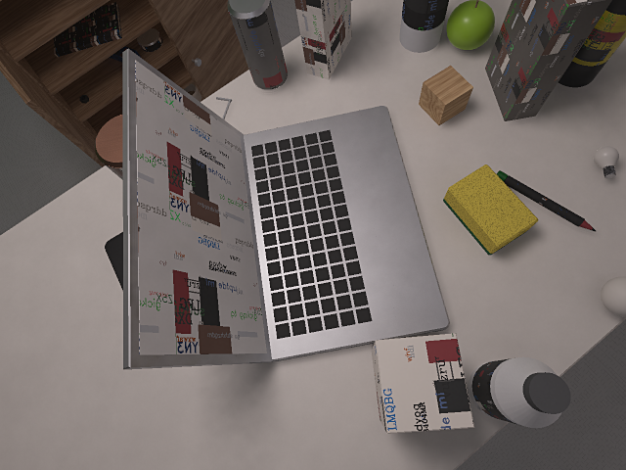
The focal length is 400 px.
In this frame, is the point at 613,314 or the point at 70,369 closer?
the point at 613,314

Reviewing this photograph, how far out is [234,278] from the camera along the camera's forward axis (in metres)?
0.440

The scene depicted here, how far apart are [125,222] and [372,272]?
273 mm

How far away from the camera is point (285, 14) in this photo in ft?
6.138

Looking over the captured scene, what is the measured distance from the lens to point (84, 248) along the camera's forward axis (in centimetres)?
54.5

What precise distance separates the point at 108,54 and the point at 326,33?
1.084 meters

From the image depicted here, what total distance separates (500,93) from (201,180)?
40.6cm

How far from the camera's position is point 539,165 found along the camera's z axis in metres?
0.512

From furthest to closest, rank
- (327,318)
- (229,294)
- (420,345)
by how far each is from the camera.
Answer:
(327,318), (229,294), (420,345)

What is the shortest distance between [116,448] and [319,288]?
0.954ft

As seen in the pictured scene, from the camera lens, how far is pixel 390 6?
2.069ft

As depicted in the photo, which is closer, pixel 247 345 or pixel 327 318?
pixel 247 345

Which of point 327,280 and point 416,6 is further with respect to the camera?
point 416,6

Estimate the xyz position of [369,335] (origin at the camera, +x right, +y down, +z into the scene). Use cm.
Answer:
(6.3, 11.3, 45.3)

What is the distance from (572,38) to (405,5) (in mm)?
221

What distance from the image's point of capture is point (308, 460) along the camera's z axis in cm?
42.7

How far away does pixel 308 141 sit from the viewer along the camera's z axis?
0.548 metres

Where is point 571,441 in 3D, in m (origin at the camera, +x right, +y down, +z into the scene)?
(0.756, 0.602, 1.173)

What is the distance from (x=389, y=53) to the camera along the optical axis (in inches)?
23.60

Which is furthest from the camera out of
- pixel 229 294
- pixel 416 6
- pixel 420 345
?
pixel 416 6

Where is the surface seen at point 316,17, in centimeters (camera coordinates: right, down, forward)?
(0.4, -26.9, 49.6)

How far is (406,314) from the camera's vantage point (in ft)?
1.496

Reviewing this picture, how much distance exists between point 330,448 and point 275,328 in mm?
140
